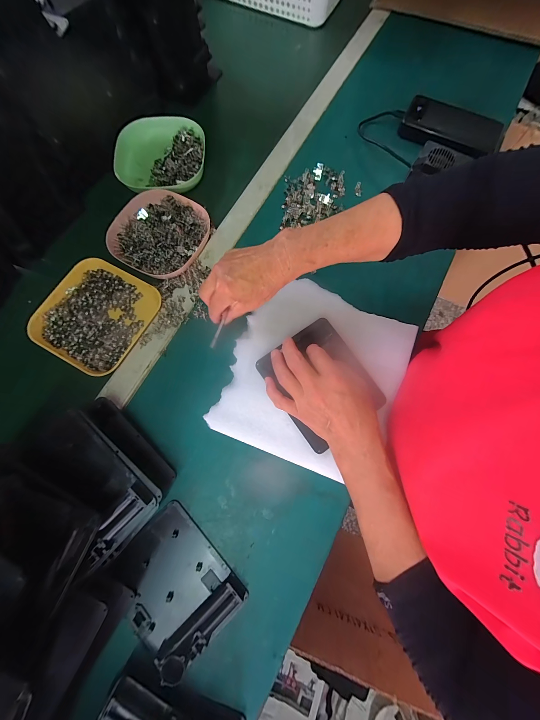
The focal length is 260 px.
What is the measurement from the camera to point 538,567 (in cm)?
16.0

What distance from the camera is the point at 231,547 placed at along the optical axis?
295 mm

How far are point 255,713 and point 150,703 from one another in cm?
10.4

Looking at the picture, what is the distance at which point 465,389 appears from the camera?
226mm

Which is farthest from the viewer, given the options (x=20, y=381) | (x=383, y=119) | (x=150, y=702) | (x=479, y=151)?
(x=383, y=119)

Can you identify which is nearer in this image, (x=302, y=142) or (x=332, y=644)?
(x=332, y=644)

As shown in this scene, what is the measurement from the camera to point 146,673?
0.834 ft

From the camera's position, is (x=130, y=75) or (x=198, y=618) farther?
(x=130, y=75)

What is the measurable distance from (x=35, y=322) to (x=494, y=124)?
77.6cm

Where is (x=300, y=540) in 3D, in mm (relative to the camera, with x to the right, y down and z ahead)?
(35, 208, 298)

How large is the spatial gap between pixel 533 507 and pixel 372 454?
0.12 meters

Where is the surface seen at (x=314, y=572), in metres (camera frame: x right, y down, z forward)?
(0.049, 0.235, 0.288)

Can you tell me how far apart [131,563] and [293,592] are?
17.8 cm

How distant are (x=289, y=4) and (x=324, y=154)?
1.288ft

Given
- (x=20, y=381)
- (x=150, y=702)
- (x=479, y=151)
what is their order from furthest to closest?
1. (x=479, y=151)
2. (x=20, y=381)
3. (x=150, y=702)

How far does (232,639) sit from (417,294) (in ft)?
1.55

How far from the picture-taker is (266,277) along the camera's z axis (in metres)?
0.29

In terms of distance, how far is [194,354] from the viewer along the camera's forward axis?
14.02 inches

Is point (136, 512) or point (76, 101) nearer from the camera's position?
point (136, 512)

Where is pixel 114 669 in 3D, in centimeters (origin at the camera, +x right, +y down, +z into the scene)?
(-15.5, 31.0, 26.0)

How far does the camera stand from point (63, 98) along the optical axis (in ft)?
1.16

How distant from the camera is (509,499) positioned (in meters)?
0.18

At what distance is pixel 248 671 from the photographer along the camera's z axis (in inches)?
10.50
